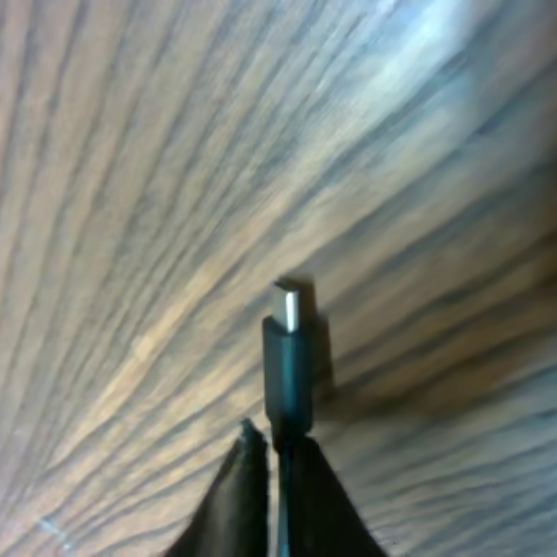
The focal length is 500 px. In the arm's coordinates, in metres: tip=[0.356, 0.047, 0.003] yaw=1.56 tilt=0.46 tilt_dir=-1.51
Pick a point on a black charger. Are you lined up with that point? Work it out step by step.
Black charger: pixel (290, 370)
Spot straight below the gripper: (314, 421)
Offset right in the image ≈ -0.003 m
Offset up in the image ≈ 0.016 m
Image right, in the arm's axes = (cos(yaw), sin(yaw)) = (cos(1.56), sin(1.56)) = (0.011, 1.000)
Image up, in the arm's axes = (-sin(yaw), cos(yaw)) = (-1.000, 0.011)
Move = offset right × image right + offset up × image up = -0.003 × (0.011, 1.000) + 0.016 × (-1.000, 0.011) = (-0.016, -0.003) m
Target = tip + move = (0.356, 0.047) + (-0.016, -0.003) = (0.340, 0.044) m
Distance to move = √((-0.016)² + (-0.003)²) = 0.016 m
Lined up (within 0.02 m)? 0.016 < 0.02, so yes
